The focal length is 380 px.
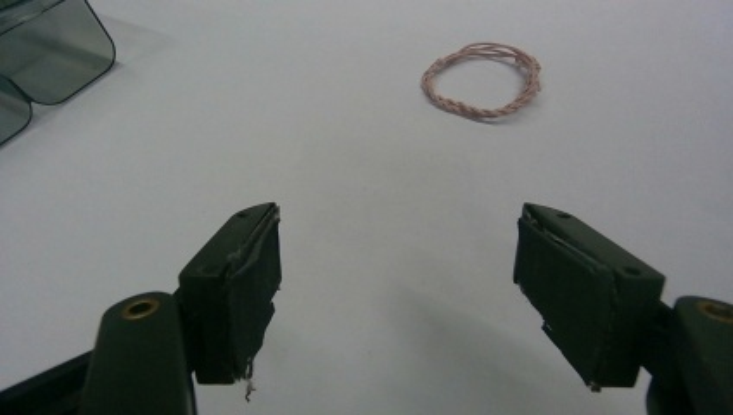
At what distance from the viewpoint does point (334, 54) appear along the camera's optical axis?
0.234 m

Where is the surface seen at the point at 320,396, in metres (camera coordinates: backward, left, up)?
(-0.126, 0.015, -0.064)

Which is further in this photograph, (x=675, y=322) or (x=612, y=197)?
(x=612, y=197)

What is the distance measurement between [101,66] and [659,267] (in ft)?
1.057

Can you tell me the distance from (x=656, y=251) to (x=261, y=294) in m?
0.149

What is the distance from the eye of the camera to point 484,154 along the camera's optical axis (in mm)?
178

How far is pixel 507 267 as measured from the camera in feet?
0.480

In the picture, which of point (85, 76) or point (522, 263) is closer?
point (522, 263)

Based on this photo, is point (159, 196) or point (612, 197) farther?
point (159, 196)

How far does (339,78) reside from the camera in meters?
0.219

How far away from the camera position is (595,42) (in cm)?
21.9

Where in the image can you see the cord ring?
[483,80]

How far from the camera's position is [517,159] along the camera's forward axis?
0.174m

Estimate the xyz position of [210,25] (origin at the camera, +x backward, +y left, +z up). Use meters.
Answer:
(-0.267, 0.111, 0.130)

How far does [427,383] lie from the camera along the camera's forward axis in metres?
0.126

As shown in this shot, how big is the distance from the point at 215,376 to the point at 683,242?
17.1 cm

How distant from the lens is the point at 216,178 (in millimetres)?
183

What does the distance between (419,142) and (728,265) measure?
130 millimetres
